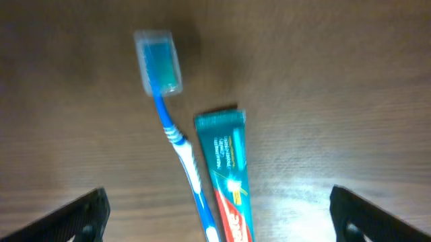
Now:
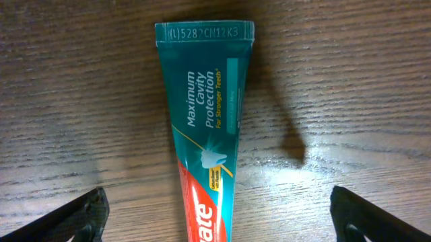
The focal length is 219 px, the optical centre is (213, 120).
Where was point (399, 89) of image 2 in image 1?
[354, 150]
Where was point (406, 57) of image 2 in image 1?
[355, 131]
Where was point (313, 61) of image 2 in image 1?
[299, 132]
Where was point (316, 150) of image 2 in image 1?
[305, 186]
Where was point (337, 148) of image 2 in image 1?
[319, 185]
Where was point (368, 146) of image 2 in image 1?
[340, 185]
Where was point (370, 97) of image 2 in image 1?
[337, 154]
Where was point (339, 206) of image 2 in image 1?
on the gripper
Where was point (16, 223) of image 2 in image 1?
hidden
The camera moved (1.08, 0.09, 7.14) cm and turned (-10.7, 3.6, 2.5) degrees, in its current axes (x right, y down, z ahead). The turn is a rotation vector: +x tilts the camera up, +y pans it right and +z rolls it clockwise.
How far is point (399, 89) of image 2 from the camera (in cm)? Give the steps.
Same point in image 1: (354, 150)
Lens distortion: small
With the camera's turn undone = (354, 150) rotated by (10.7, -3.6, -2.5) degrees = (335, 103)
Shift in x = 335 − 399 = -64 px
Pixels from centre = 335 − 213 = 122 px
Depth = (focal length × move right − pixels from centre × move ahead) / shift = (219 × 1.08 − 122 × 7.14) / (-64) = (236.52 − 871.08) / (-64) = -634.56 / (-64) = 9.9 cm
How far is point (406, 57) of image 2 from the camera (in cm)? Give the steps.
Same point in image 1: (355, 131)
Lens distortion: small
With the camera's turn undone = (355, 131) rotated by (10.7, -3.6, -2.5) degrees = (337, 84)
Shift in x = 337 − 406 = -69 px
Pixels from centre = 337 − 213 = 124 px
Depth = (focal length × move right − pixels from centre × move ahead) / shift = (219 × 1.08 − 124 × 7.14) / (-69) = (236.52 − 885.36) / (-69) = -648.84 / (-69) = 9.4 cm
